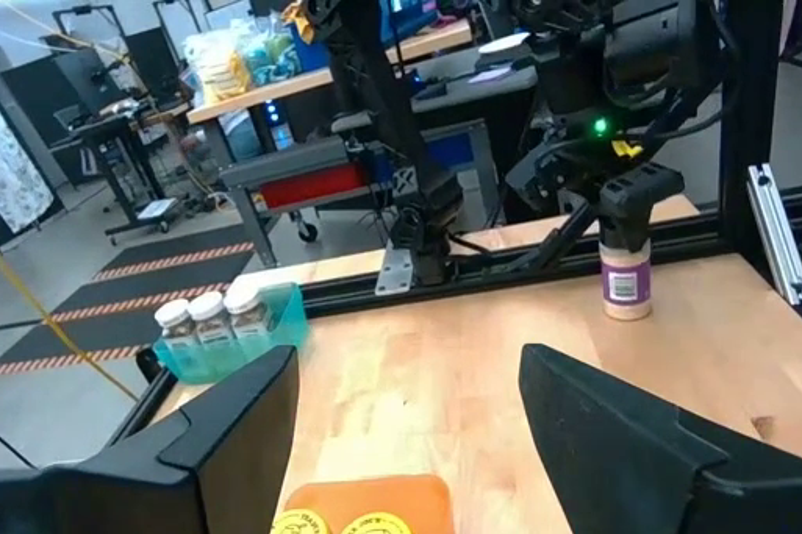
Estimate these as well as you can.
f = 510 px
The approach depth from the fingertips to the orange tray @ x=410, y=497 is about 19.9 centimeters.
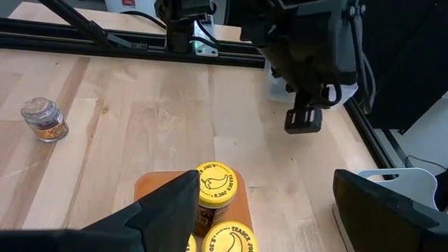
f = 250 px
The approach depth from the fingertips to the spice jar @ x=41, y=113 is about 21.9 centimeters.
